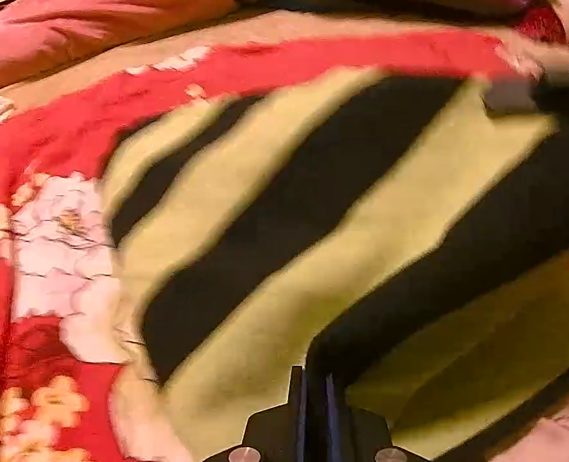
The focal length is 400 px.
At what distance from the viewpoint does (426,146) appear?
0.132 m

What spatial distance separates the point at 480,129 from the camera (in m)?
0.124

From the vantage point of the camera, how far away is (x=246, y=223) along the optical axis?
157 mm

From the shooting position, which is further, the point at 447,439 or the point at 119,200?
the point at 119,200

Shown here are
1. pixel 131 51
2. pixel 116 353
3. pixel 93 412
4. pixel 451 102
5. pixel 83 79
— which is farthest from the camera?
pixel 131 51

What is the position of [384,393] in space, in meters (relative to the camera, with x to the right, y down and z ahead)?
(0.032, 0.052, 0.117)

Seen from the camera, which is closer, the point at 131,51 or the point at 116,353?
the point at 116,353

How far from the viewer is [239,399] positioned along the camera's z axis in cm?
12.3

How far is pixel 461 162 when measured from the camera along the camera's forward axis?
12.2 centimetres

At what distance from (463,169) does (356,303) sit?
0.188 feet

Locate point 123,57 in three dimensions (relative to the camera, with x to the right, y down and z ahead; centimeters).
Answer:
(-27.4, -30.0, 58.8)

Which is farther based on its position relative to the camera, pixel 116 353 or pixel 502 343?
pixel 116 353

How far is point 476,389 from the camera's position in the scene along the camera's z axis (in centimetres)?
13.6

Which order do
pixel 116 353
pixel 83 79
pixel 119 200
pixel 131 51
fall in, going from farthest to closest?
pixel 131 51
pixel 83 79
pixel 119 200
pixel 116 353

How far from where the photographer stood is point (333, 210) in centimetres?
14.0

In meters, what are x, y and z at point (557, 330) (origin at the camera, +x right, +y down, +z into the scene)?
(0.123, 0.042, 0.144)

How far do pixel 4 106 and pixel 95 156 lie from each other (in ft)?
1.172

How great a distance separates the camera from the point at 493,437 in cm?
12.5

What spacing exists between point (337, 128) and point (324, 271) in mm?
61

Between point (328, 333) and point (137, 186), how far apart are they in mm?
148

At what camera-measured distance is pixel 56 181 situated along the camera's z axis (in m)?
0.301

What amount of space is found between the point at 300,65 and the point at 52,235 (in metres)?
0.316

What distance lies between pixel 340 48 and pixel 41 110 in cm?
38.2
